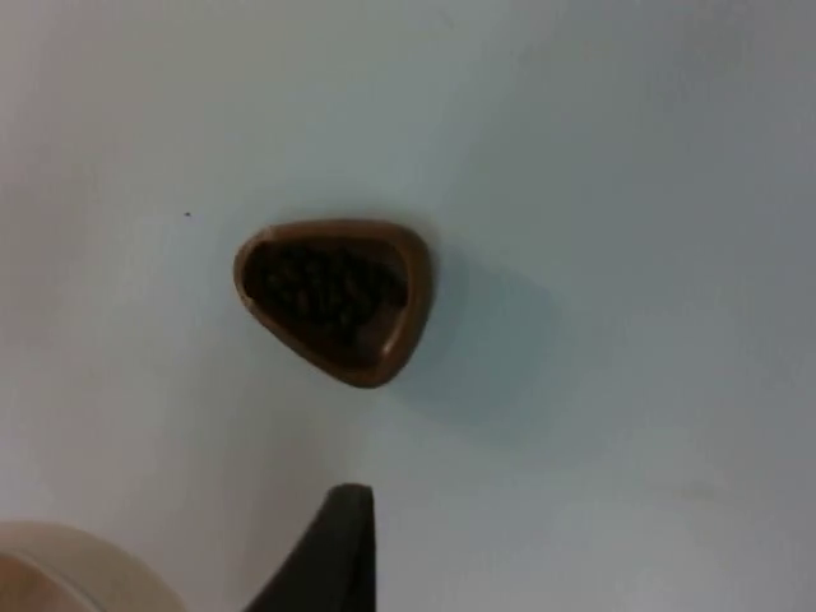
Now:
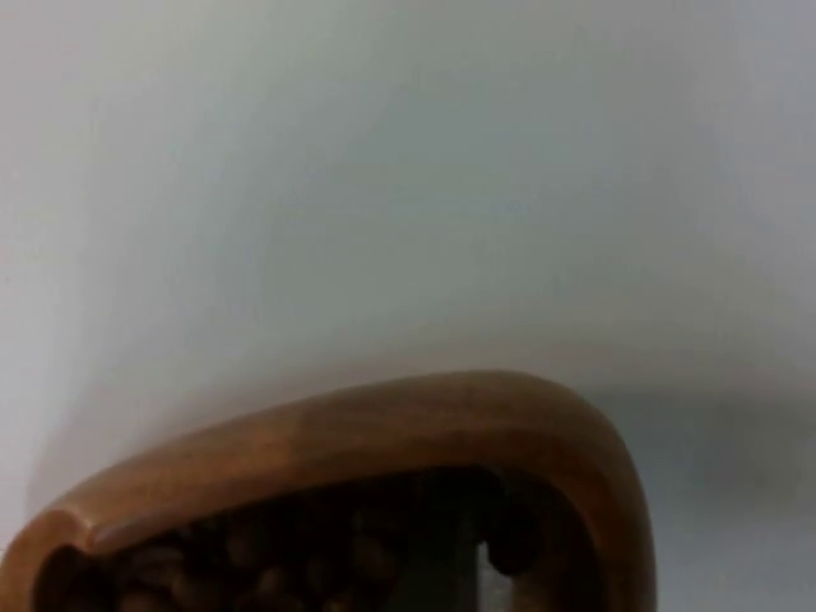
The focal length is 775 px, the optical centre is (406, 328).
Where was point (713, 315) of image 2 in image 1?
[483, 232]
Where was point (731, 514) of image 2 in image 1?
[476, 304]
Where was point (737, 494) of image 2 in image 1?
[479, 297]
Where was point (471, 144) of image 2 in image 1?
[419, 160]
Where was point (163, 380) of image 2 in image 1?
[306, 214]
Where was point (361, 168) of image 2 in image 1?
[384, 161]
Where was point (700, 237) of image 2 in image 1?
[483, 206]
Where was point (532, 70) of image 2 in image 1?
[442, 142]
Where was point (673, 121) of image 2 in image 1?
[482, 167]
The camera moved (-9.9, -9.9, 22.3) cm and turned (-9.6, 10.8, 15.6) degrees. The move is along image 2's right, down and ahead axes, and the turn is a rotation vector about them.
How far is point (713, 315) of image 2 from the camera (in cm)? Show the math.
In image 1: (483, 232)
Lens distortion: small
Without the rotation = (483, 232) rotated by (9.6, -10.8, -15.6) degrees = (290, 99)
Disparity in x = 290 - 713 = -423 px
Pixels from centre = 290 - 406 = -116 px
Depth = (focal length × move right - pixels from centre × move ahead) / disparity = (775 × (-9.9) - (-116) × 22.3) / (-423) = (-7672.5 - (-2586.8)) / (-423) = -5085.7 / (-423) = 12.0 cm
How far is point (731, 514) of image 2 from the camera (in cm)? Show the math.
In image 1: (476, 304)
Lens distortion: small
Without the rotation = (476, 304) rotated by (9.6, -10.8, -15.6) degrees = (304, 175)
Disparity in x = 304 - 731 = -427 px
Pixels from centre = 304 - 406 = -102 px
Depth = (focal length × move right - pixels from centre × move ahead) / disparity = (775 × (-9.9) - (-102) × 22.3) / (-427) = (-7672.5 - (-2274.6)) / (-427) = -5397.9 / (-427) = 12.6 cm
